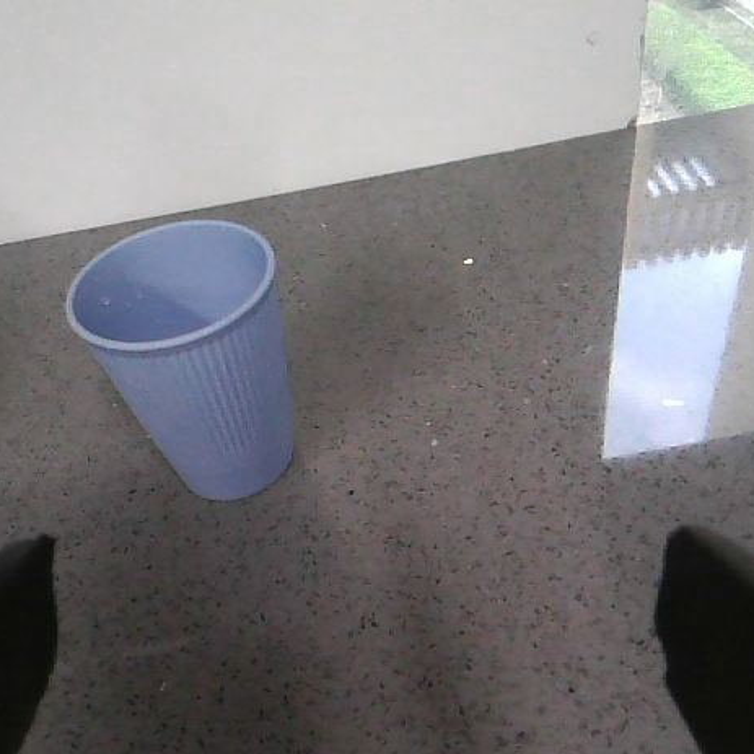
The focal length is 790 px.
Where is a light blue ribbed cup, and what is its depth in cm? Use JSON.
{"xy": [175, 308], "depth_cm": 35.1}
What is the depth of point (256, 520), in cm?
35.4
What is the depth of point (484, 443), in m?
0.369
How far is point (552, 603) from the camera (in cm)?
30.7
